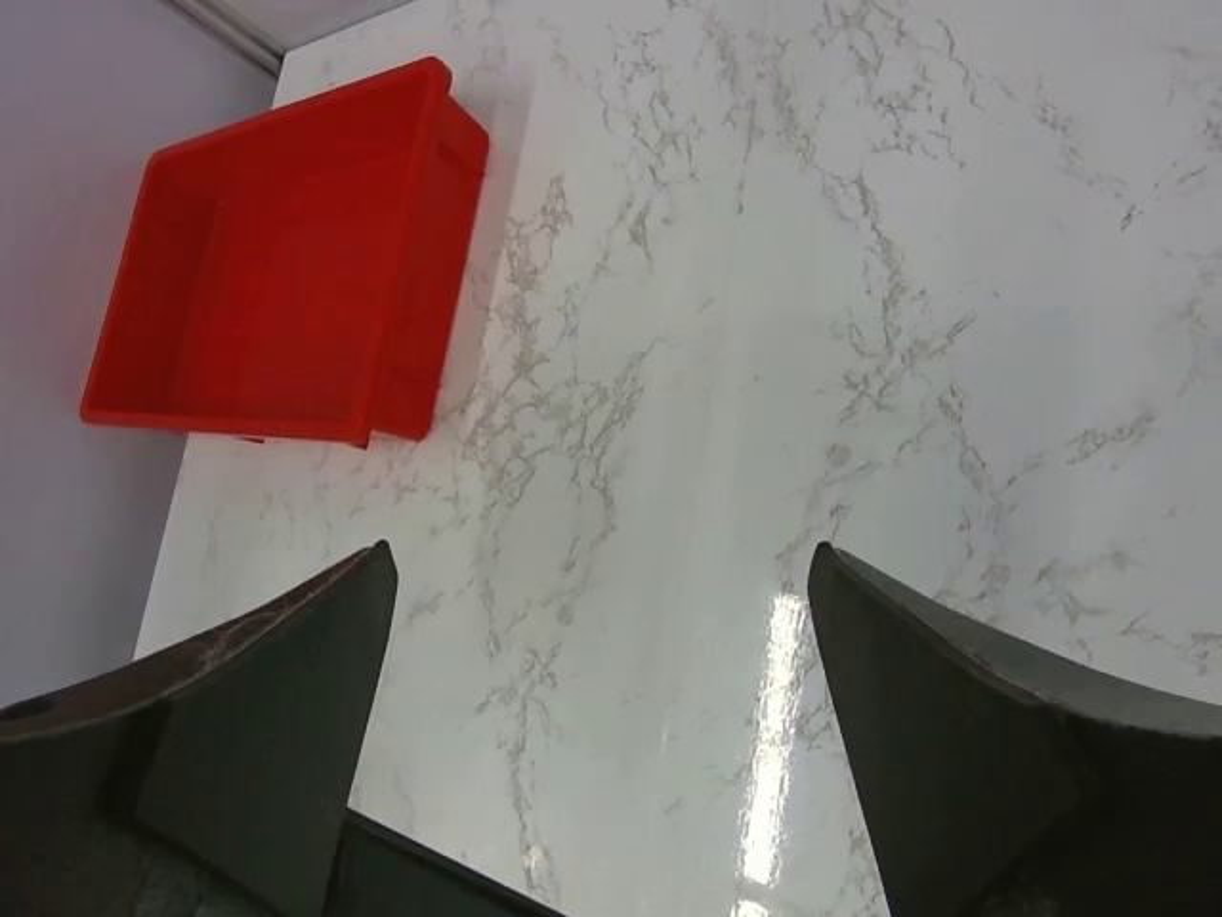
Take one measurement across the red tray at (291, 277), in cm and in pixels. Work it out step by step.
True size ≈ 29.0 cm
Opposite edges: (252, 436), (324, 94)
Apparent size = √((324 − 252)² + (436 − 94)²) = 349 px
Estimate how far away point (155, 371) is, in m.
0.780
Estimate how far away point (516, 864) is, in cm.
45.4
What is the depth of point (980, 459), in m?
0.362
